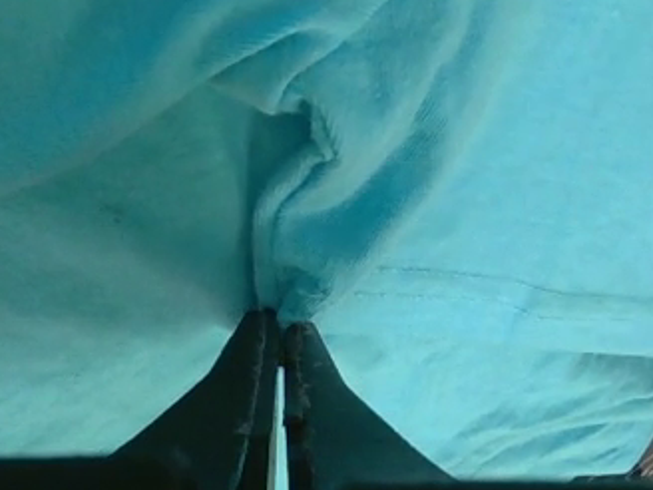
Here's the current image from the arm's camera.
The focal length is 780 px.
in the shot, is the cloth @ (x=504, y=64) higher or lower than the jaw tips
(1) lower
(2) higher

2

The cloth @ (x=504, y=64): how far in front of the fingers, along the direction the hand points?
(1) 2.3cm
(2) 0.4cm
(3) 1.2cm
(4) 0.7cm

1

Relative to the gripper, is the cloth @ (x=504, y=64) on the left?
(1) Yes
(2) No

2

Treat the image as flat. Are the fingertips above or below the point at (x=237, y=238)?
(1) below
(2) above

1

